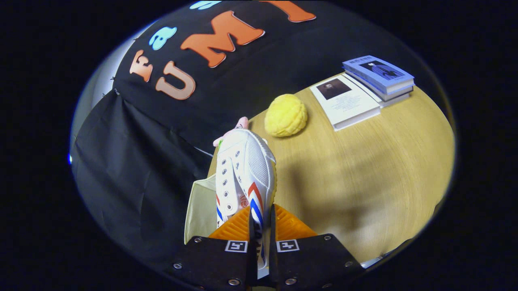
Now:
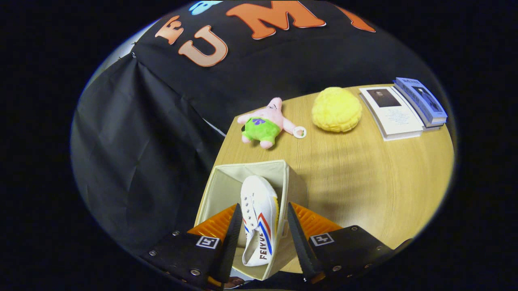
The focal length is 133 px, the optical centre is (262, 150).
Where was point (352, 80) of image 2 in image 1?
[308, 80]
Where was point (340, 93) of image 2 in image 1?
[282, 101]
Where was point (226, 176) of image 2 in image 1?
[203, 188]
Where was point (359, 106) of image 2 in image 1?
[300, 107]
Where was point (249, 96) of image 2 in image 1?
[225, 120]
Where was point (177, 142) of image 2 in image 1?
[175, 170]
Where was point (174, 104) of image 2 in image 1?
[165, 136]
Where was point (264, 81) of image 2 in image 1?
[232, 104]
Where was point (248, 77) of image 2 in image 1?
[219, 103]
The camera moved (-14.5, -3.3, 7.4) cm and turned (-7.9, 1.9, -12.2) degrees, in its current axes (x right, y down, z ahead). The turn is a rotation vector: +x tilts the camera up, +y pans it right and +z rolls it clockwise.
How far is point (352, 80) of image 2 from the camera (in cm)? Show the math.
Same point in image 1: (308, 80)
Lens distortion: too large to triangulate
Depth by eye ≈ 46.6 cm
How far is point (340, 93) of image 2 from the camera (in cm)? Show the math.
Same point in image 1: (282, 101)
Lens distortion: too large to triangulate
Depth by eye ≈ 33.6 cm
